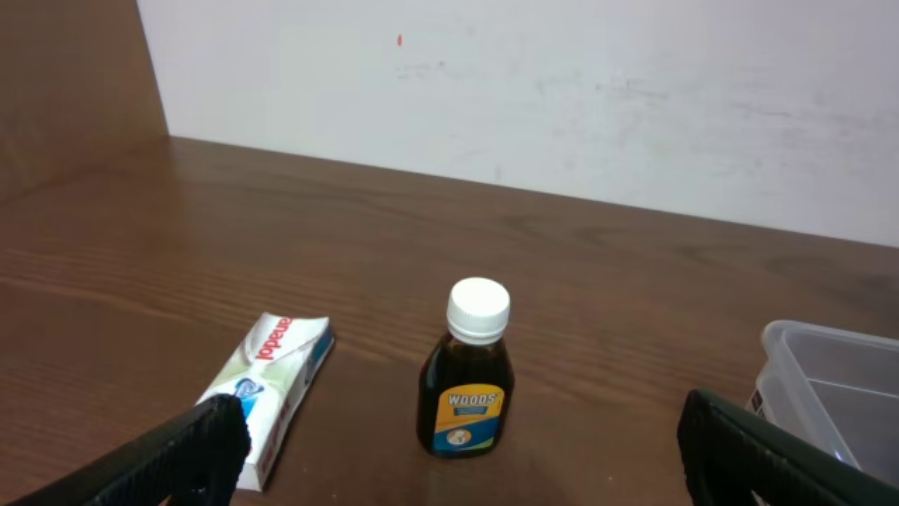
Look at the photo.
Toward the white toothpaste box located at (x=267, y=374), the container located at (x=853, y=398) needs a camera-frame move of 33.3 cm to the left, 0.9 cm up and 1.7 cm forward.
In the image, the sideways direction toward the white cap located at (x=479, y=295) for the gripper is right.
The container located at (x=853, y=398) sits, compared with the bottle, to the right in the photo.
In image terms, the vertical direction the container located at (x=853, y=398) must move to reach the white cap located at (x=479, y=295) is up.
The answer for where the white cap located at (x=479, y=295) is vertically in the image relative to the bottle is up.
